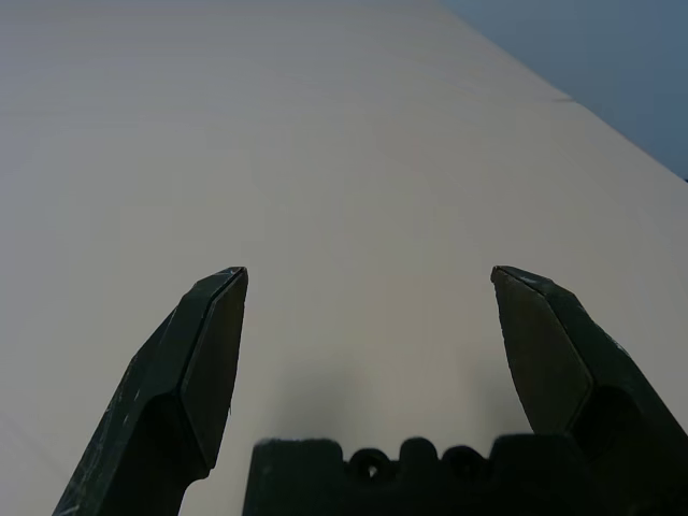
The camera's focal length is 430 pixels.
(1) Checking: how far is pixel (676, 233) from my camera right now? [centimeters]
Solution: The camera is 25 cm from pixel (676, 233).
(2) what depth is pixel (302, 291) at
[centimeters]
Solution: It's roughly 21 cm from the lens.
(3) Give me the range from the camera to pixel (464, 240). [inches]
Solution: Approximately 10 in.
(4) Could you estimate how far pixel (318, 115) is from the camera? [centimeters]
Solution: Depth: 40 cm.
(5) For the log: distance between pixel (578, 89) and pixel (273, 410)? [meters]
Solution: About 0.71 m, straight-line.
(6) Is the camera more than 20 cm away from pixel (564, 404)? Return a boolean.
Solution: false
